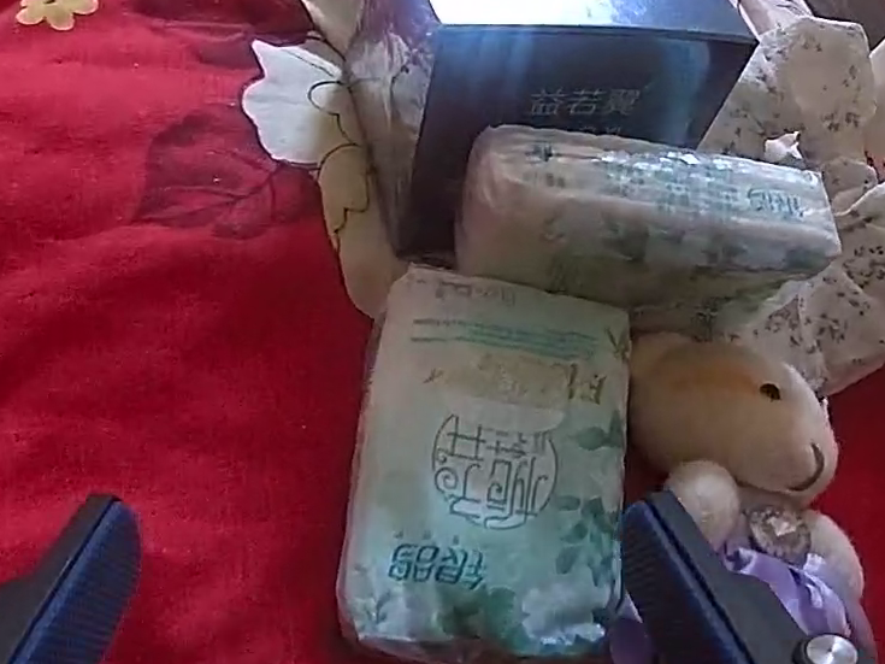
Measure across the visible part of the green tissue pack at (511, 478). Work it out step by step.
Physical span ≈ 5.2 cm
Opposite edges: (352, 458), (624, 493)
Apparent span = √((624 - 352)² + (493 - 458)²) = 274 px
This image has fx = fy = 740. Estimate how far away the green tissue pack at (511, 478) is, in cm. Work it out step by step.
Depth = focal length · physical span / apparent span = 740 · 5.2 / 274 = 14.0 cm
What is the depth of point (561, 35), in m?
0.132
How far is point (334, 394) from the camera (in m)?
0.157
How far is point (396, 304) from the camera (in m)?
0.152
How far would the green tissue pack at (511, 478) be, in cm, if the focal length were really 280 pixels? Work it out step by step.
Depth = focal length · physical span / apparent span = 280 · 5.2 / 274 = 5.3 cm
